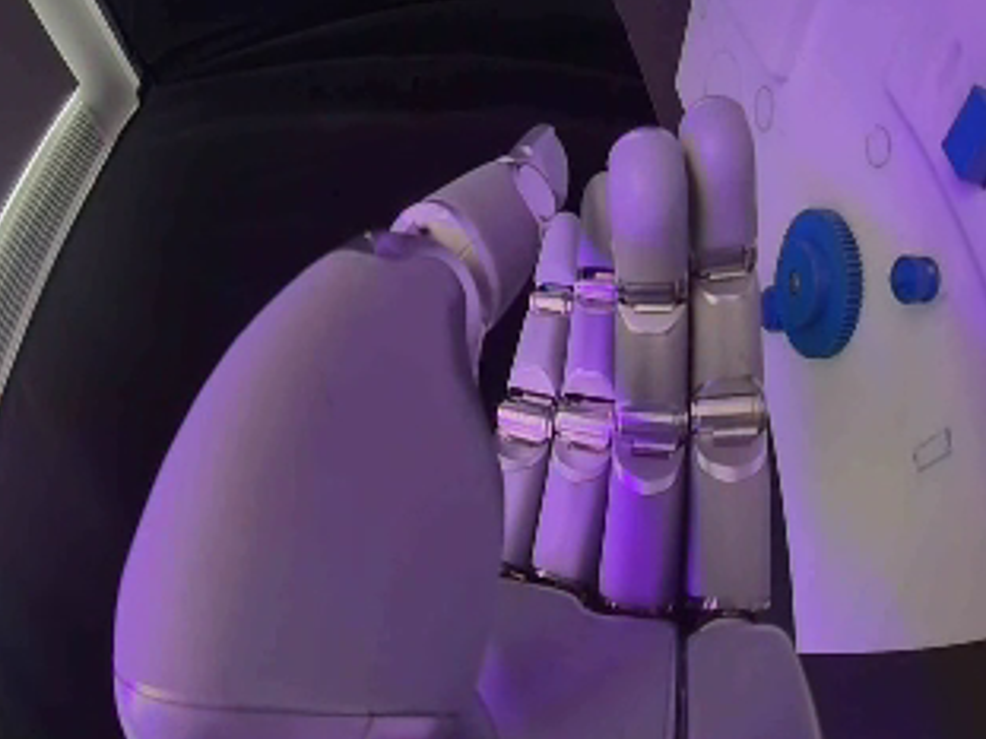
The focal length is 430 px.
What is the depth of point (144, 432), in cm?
76.7
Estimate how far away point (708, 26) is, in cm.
27.3
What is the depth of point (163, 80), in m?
1.235
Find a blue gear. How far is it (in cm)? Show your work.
Pixel: (819, 277)
Edge pixels: (813, 210), (813, 356)
Size in pixels = 356 - 210 = 146 px
Actual size: about 5.8 cm
Depth = focal length * actual size / size in pixels = 430 * 5.8 / 146 = 17.1 cm
